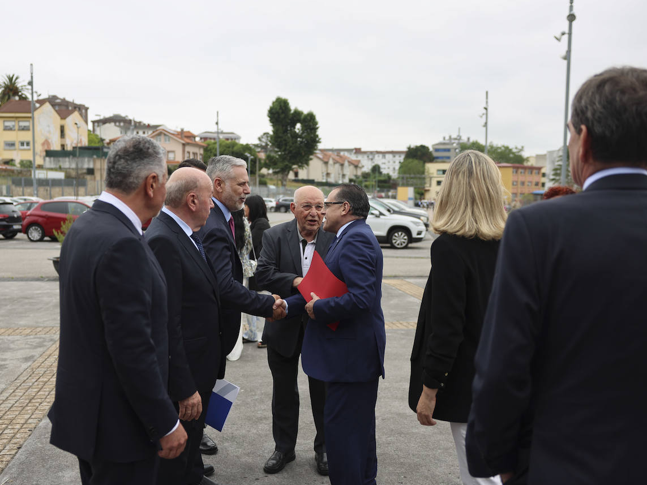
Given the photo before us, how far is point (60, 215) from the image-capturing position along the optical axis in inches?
831

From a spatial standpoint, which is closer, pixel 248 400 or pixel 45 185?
pixel 248 400

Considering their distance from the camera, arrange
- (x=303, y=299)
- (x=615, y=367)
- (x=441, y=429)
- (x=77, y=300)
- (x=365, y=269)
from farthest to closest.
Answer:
(x=441, y=429) > (x=303, y=299) > (x=365, y=269) > (x=77, y=300) > (x=615, y=367)

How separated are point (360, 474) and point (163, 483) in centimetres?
111

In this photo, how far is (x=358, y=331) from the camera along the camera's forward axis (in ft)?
11.1

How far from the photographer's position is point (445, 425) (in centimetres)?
481

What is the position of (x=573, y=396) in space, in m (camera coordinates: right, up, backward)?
(0.66, -0.41, -1.52)

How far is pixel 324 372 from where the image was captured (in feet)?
11.0

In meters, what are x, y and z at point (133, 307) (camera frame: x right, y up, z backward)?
(-0.71, -0.24, -2.08)

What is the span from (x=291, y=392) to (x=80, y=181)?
165ft

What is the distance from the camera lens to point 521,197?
5759cm

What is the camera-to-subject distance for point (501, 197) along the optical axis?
9.41 feet

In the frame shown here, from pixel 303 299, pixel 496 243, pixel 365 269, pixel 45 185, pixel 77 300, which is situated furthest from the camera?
pixel 45 185

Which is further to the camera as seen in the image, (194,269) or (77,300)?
(194,269)

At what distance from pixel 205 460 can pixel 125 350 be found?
7.76 ft

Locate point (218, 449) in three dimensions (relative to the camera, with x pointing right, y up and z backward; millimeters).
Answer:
(-810, -1588, -4296)

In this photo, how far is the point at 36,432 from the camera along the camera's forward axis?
14.3 ft

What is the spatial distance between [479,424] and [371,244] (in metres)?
1.85

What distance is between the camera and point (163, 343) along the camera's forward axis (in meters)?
2.37

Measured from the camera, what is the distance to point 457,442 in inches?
116

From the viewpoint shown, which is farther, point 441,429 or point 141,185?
point 441,429

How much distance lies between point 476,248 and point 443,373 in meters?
0.62

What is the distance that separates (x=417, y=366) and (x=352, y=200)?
45.5 inches
